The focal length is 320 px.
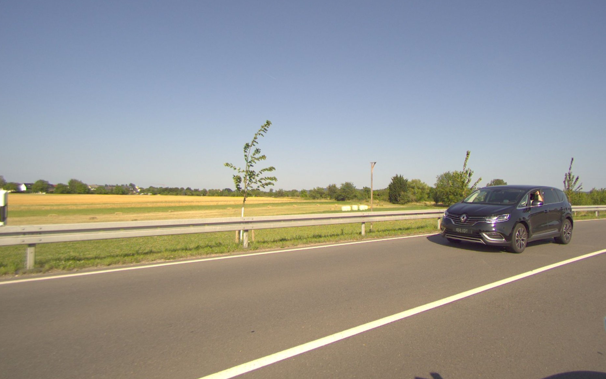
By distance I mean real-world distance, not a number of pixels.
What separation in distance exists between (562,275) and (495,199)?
17.2ft

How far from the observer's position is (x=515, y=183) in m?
9.70

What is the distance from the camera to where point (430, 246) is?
8128 millimetres

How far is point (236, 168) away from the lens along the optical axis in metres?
11.7

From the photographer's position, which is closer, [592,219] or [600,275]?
[600,275]

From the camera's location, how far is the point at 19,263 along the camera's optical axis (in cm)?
1624

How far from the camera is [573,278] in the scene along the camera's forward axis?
5.51 meters

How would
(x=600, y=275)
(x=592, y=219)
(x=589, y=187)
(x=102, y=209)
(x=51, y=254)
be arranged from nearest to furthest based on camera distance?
(x=600, y=275) < (x=592, y=219) < (x=51, y=254) < (x=102, y=209) < (x=589, y=187)

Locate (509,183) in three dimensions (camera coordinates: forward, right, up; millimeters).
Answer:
(9851, 6382, 182)

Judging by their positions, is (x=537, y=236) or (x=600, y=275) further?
(x=537, y=236)

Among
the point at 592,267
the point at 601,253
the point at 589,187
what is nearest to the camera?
the point at 592,267

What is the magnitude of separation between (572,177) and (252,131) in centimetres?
2981

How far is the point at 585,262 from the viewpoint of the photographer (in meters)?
6.72

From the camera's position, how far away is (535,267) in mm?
6214

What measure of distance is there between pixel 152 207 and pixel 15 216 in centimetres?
2405

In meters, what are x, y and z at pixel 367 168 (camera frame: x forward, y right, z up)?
(15.76, 3.17, 1.00)

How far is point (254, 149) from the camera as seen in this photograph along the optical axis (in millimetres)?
12126

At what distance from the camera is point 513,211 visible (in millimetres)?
8209

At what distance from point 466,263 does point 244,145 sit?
25.2 feet

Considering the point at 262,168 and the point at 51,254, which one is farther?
the point at 51,254

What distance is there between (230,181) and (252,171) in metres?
0.98

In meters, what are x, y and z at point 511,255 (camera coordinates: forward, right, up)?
(7.19, 4.70, -1.44)

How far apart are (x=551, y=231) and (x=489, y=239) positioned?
1.58m
